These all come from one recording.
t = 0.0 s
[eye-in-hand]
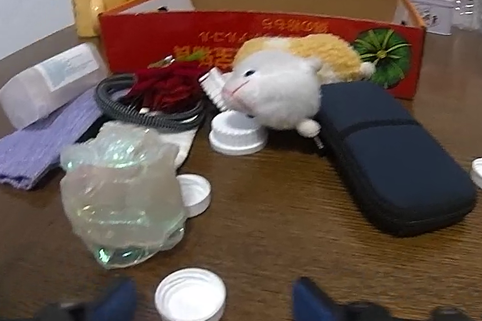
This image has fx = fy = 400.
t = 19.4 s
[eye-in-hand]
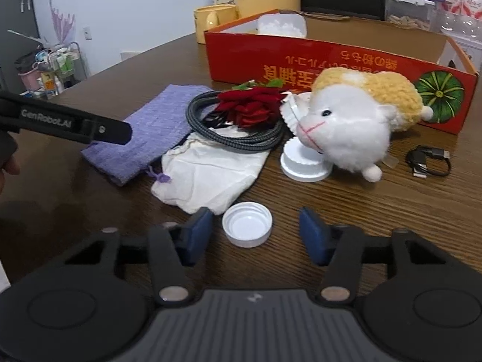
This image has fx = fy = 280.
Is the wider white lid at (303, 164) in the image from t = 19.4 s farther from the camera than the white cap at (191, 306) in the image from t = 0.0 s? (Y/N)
Y
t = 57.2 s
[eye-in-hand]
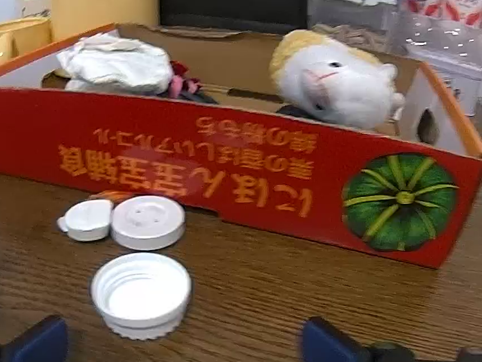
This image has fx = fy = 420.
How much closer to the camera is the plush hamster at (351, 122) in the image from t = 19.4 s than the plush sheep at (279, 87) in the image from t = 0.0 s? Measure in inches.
2.8 inches
